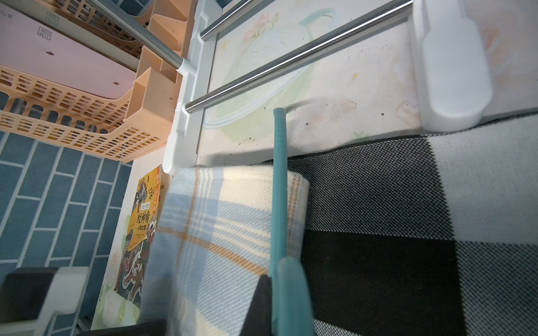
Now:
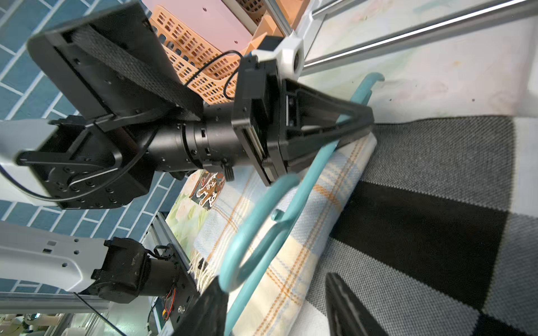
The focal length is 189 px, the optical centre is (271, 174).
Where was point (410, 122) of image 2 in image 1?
[333, 149]
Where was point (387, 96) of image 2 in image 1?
[303, 120]
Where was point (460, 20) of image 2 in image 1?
[346, 33]
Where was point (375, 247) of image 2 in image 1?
[342, 315]
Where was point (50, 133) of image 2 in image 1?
out of view
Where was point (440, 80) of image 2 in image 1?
[346, 95]
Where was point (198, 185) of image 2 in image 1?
[122, 270]
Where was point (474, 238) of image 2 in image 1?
[434, 279]
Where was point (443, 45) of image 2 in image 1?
[338, 57]
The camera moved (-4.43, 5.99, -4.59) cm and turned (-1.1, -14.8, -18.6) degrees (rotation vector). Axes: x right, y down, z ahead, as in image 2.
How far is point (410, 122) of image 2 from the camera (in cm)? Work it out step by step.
In image 1: (333, 149)
Lens distortion: small
Without the rotation = (333, 149) rotated by (1.1, 14.8, 18.6) degrees = (399, 174)
Shift in y = 174 - 122 = 52 px
Pixels from centre = 174 - 174 = 0 px
Depth = (focal length × move down - pixels from centre × move ahead) / shift = (189 × 5.99 - 0 × (-4.59)) / 52 = (1132.11 - 0) / 52 = 1132.11 / 52 = 21.8 cm
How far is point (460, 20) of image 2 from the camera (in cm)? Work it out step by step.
In image 1: (346, 33)
Lens distortion: small, but non-square pixels can throw off triangulation
Depth by eye ≈ 21.7 cm
